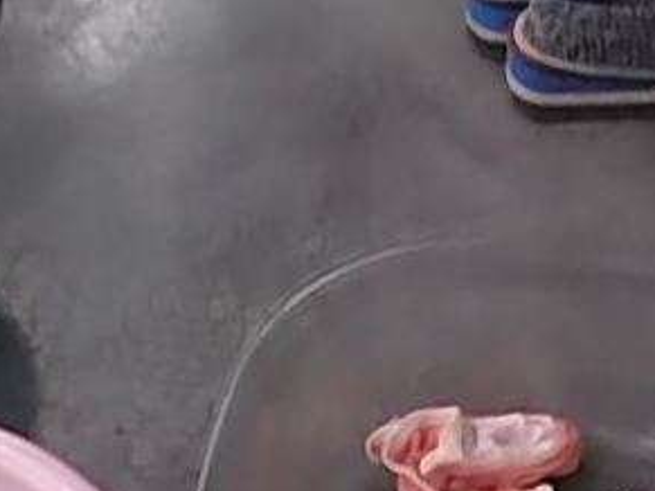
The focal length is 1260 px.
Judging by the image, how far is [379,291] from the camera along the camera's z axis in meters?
0.640

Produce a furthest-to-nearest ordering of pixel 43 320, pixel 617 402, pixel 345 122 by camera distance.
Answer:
pixel 345 122, pixel 43 320, pixel 617 402

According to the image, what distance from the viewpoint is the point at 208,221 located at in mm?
809

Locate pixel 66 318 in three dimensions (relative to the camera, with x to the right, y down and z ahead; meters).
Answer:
(-0.158, 0.045, 0.768)

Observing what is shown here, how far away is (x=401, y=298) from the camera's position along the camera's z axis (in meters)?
0.650

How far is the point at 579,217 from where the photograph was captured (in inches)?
30.45

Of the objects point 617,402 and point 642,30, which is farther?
point 642,30

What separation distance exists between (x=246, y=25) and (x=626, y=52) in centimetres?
35.3

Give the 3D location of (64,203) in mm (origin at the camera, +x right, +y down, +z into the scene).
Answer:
(-173, -27, 837)

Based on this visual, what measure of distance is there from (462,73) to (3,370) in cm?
41.2

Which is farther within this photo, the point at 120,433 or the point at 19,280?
the point at 19,280

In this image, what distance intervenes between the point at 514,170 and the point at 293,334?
0.261 meters

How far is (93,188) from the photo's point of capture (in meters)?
0.845

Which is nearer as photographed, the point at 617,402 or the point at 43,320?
the point at 617,402

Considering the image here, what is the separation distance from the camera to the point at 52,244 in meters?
0.800

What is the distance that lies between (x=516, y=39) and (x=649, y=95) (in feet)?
0.321

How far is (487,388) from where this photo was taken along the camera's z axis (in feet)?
2.244

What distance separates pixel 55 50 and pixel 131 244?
266mm

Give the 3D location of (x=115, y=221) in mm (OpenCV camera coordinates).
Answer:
(-134, -15, 806)

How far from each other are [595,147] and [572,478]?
28.7 cm

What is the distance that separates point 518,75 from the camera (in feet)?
2.824

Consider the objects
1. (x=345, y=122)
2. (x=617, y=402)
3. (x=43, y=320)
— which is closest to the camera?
(x=617, y=402)

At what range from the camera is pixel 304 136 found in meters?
0.891
